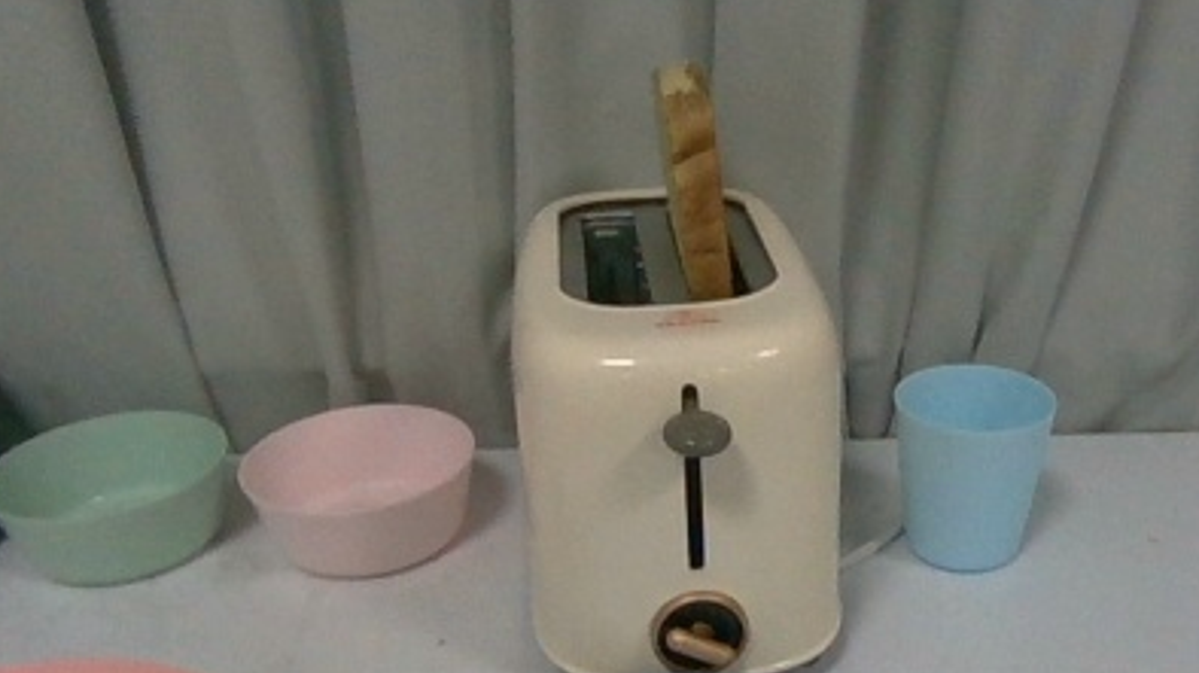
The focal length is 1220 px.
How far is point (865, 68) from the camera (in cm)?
58.2
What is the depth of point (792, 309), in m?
0.47
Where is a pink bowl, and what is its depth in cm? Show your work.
Position in the image: (381, 522)
Opposite edges: (244, 491), (467, 491)
Span in the image = 467 - 244 = 223 px
Real span ≈ 11.0 cm
Depth = focal length * real span / span in the image = 1220 * 11.0 / 223 = 60.2 cm
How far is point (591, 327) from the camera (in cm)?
45.6
